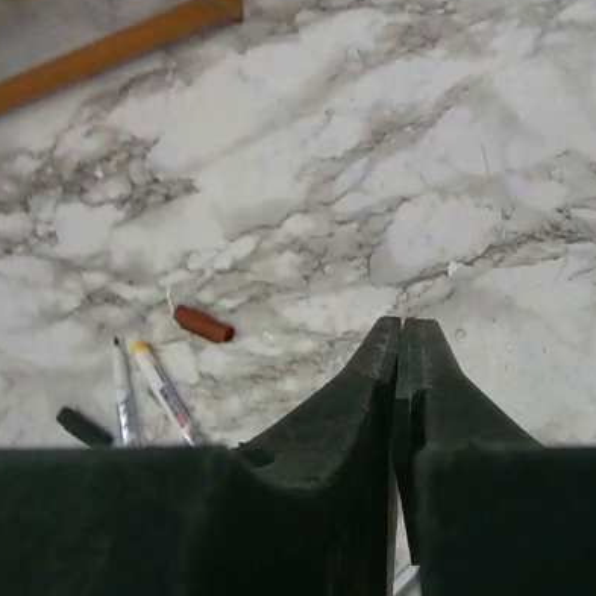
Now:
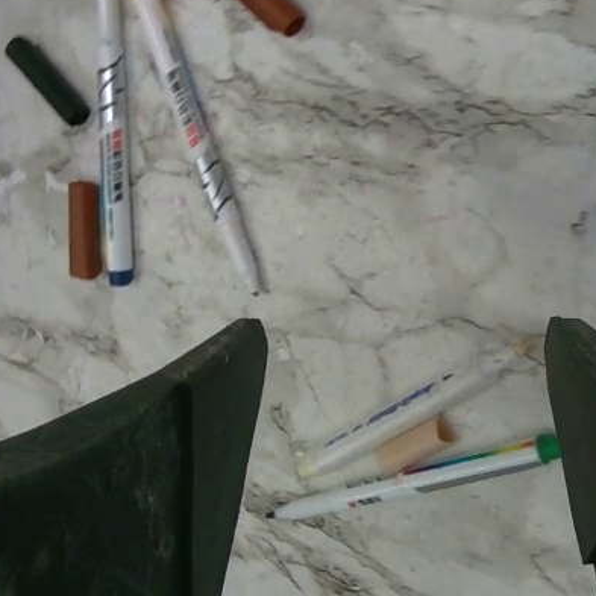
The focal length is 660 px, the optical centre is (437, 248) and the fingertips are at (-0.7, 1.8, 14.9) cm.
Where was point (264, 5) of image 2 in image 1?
[210, 331]
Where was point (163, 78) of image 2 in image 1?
[158, 397]
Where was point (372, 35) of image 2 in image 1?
[273, 324]
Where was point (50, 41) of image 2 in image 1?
[84, 404]
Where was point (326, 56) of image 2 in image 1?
[251, 346]
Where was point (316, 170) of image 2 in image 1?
[260, 415]
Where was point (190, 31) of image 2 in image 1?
[170, 363]
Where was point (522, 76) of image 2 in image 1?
[357, 313]
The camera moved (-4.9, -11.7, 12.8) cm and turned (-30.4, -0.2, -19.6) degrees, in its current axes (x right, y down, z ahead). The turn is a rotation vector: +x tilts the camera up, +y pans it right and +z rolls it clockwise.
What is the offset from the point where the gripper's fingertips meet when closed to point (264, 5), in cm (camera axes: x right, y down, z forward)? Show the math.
Match in image 1: (210, 331)
Lens distortion: small
Without the rotation = (210, 331) rotated by (30.4, 0.2, 19.6) degrees = (236, -123)
Disparity in y = -123 − 5 = -128 px
Pixels from centre = -123 − 248 = -371 px
Depth = (focal length × move down − pixels from centre × move ahead) ÷ disparity = (660 × (-11.7) − (-371) × 12.8) ÷ (-128) = (-7722 − (-4748.8)) ÷ (-128) = -2973.2 ÷ (-128) = 23.2 cm
Right of the camera = (x − centre x) × depth ÷ focal length = (264 − 437) × 23.2 ÷ 660 = -6.1 cm
Down from the camera = (y − centre y) × depth ÷ focal length = (5 − 248) × 23.2 ÷ 660 = -8.5 cm
From the fingertips = (right, down, depth) − fingertips = (-6.1, -8.5, 23.2) − (-0.7, 1.8, 14.9) = (-5.4, -10.3, 8.3) cm
If I closed now, would that point be between the fingertips? no
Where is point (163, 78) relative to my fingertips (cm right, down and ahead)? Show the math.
Match in image 1: (158, 397)
Lens distortion: small
Without the rotation = (158, 397) rotated by (30.4, 0.2, 19.6) degrees = (170, -67)
Disparity in y = -67 − 78 = -145 px
Pixels from centre = -67 − 248 = -315 px
Depth = (focal length × move down − pixels from centre × move ahead) ÷ disparity = (660 × (-11.7) − (-315) × 12.8) ÷ (-145) = (-7722 − (-4032)) ÷ (-145) = -3690 ÷ (-145) = 25.4 cm
Right of the camera = (x − centre x) × depth ÷ focal length = (163 − 437) × 25.4 ÷ 660 = -10.5 cm
Down from the camera = (y − centre y) × depth ÷ focal length = (78 − 248) × 25.4 ÷ 660 = -6.5 cm
From the fingertips = (right, down, depth) − fingertips = (-10.5, -6.5, 25.4) − (-0.7, 1.8, 14.9) = (-9.8, -8.3, 10.5) cm
If I closed now, would that point be between the fingertips? no
